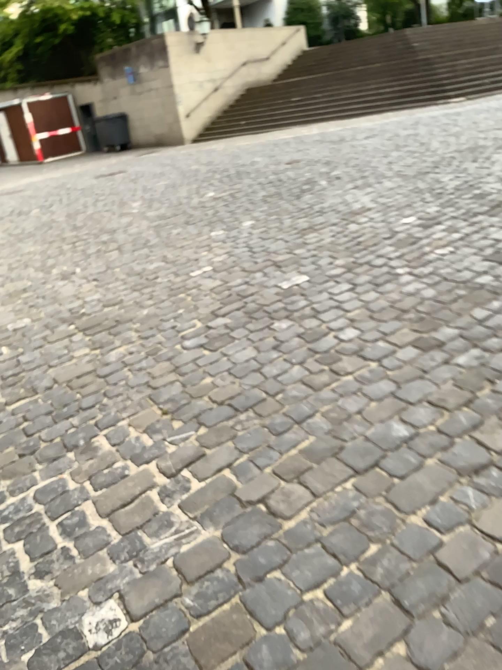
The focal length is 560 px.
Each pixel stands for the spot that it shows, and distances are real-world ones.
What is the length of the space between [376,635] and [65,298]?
370 cm

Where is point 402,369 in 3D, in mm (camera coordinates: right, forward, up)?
(697, 2607, -166)

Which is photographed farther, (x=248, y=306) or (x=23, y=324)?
(x=23, y=324)

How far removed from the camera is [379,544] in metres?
1.73

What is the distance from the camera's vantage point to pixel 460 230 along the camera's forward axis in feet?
13.7

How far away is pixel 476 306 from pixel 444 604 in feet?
6.14

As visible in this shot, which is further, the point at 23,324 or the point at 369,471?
the point at 23,324

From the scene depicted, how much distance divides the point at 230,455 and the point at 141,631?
2.56ft

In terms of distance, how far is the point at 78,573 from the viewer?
6.14 ft

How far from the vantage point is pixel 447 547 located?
5.49ft

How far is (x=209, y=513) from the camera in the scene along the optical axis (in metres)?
2.00

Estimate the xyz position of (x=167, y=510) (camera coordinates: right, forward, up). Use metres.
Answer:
(-0.31, 2.05, -0.64)

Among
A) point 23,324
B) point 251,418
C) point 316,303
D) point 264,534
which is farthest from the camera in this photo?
point 23,324

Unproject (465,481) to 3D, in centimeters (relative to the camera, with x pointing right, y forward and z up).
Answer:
(72, 189, -50)

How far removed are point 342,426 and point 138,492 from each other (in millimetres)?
852

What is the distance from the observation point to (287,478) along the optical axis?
208cm

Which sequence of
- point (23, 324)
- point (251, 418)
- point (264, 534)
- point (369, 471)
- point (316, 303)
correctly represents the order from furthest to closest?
point (23, 324)
point (316, 303)
point (251, 418)
point (369, 471)
point (264, 534)

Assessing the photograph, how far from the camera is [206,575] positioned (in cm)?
174

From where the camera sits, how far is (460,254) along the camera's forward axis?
3750 mm

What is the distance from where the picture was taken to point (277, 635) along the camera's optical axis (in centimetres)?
152

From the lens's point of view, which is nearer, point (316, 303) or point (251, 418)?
point (251, 418)

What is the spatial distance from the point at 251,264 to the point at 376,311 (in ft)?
4.86

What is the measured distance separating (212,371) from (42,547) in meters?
1.20
